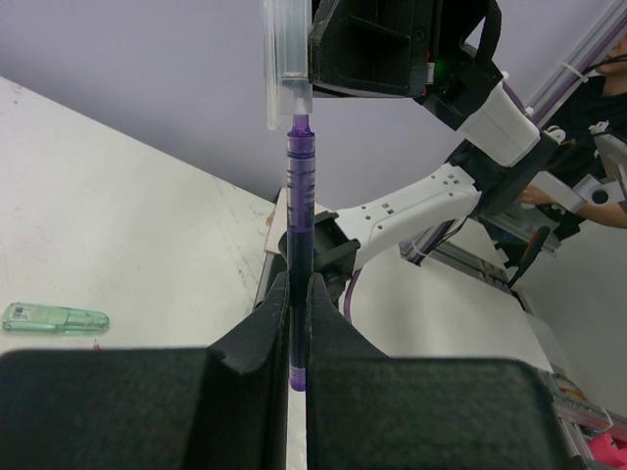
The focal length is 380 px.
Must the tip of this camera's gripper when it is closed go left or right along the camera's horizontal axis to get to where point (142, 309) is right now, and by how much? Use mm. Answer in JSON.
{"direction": "left", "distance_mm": 188}

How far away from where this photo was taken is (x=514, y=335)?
77.6 centimetres

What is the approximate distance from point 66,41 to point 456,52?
0.631m

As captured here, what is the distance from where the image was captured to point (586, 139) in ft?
2.168

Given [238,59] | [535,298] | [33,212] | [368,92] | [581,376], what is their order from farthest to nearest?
[535,298]
[581,376]
[238,59]
[33,212]
[368,92]

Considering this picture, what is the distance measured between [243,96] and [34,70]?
34.8 cm

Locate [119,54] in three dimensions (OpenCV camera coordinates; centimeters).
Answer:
(-32.6, -29.9, 61.5)

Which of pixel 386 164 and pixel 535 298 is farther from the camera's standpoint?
pixel 535 298

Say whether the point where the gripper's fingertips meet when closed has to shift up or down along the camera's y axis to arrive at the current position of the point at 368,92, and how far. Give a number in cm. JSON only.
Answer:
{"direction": "up", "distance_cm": 8.6}

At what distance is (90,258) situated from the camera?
438mm

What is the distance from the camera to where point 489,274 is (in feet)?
3.088

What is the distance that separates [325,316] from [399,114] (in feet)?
2.025

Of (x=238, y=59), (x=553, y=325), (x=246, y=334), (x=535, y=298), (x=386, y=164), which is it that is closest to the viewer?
(x=246, y=334)

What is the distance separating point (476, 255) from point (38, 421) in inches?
41.57

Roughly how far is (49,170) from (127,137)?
6.39 inches

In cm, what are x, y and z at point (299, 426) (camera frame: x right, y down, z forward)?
(-2.1, 20.0, 40.3)

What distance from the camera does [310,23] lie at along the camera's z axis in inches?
4.48

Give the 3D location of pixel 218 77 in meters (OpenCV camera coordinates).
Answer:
(-0.168, -0.267, 0.633)

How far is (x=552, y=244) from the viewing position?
51.09 inches

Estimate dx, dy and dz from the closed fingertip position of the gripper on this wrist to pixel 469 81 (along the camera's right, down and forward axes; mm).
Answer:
(124, -145, 144)

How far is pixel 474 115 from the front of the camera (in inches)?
13.73

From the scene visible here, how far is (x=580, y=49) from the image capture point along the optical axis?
564mm

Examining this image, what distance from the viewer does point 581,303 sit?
2330mm

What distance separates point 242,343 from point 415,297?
647mm

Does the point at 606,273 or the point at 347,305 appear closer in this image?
the point at 347,305

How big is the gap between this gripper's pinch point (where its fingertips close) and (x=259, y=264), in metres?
0.427
